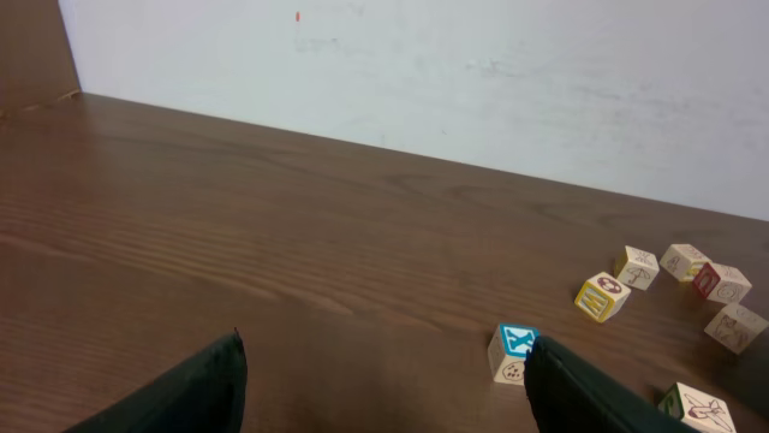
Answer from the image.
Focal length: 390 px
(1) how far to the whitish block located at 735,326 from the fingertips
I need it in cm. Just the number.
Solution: 40
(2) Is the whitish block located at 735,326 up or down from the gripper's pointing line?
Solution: down
